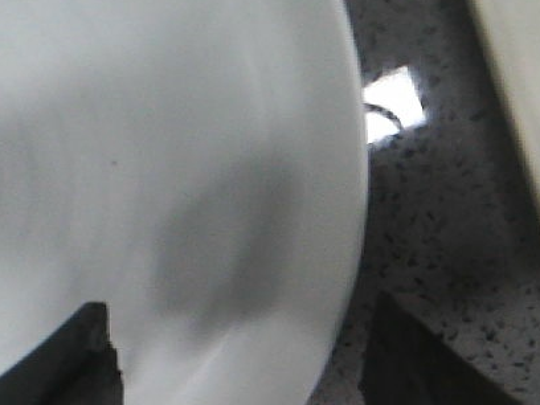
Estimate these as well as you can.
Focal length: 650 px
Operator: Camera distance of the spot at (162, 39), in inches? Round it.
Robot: 5 inches
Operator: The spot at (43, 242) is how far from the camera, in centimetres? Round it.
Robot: 13 centimetres
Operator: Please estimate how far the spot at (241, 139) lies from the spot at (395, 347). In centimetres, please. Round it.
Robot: 5 centimetres
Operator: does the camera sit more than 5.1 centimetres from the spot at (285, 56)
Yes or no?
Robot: yes
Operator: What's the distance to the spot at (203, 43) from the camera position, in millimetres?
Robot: 122 millimetres
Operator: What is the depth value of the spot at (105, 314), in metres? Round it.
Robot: 0.11 metres
